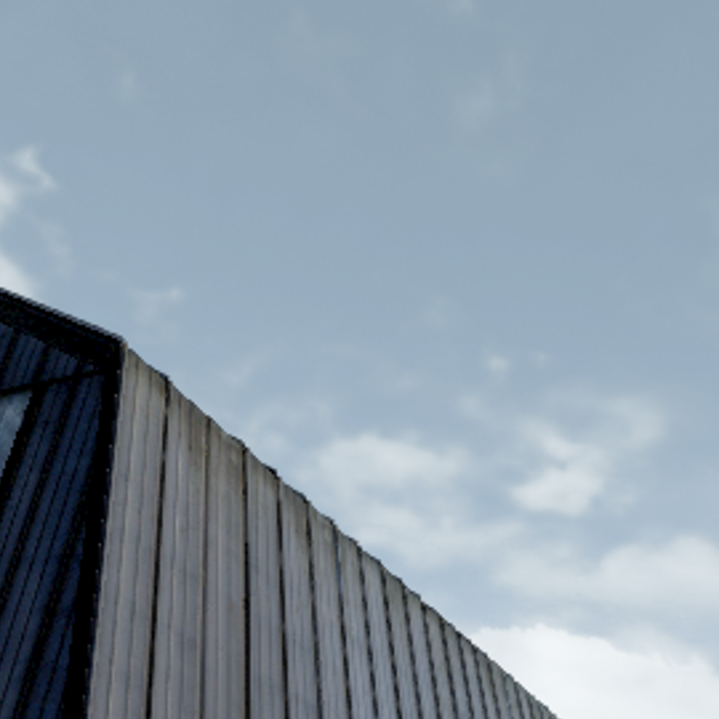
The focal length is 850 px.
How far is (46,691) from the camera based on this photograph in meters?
12.6

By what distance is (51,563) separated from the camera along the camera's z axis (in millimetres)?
14084

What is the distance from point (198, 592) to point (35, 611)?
2997mm

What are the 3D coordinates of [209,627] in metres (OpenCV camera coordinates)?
(-2.81, 4.94, 15.33)

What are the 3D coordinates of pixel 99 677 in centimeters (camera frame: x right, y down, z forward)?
(-389, 476, 1221)

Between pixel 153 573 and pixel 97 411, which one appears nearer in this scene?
pixel 153 573

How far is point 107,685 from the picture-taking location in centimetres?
1231

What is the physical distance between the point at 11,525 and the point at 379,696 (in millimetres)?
10548

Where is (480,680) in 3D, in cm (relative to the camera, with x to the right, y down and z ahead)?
(384, 1067, 2875)

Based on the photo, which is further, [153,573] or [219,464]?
[219,464]

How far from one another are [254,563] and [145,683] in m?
4.81

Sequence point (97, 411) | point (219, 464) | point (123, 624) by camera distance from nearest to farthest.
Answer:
1. point (123, 624)
2. point (97, 411)
3. point (219, 464)

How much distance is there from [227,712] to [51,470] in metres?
5.45

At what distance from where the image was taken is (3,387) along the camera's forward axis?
17.7m

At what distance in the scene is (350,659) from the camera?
20.4m

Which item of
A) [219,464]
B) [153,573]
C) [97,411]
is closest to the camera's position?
[153,573]

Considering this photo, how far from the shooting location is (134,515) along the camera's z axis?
1441 centimetres

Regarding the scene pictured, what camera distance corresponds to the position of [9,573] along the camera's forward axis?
1442 centimetres

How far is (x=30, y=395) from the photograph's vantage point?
1703cm

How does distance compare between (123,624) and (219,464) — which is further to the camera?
(219,464)

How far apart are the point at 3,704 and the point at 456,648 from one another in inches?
702

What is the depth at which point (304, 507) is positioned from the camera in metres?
21.0

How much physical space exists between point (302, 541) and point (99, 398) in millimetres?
6647
